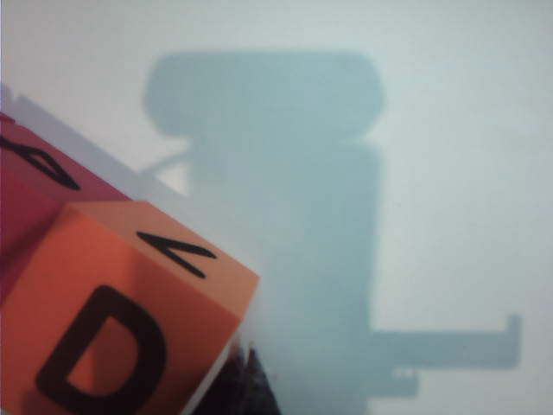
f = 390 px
Query: My camera shows the orange block; should I move up or down in this frame to point straight at it?
Result: up
Query: Please report the left/right offset of the orange block from the gripper.
Result: left 2.8 centimeters
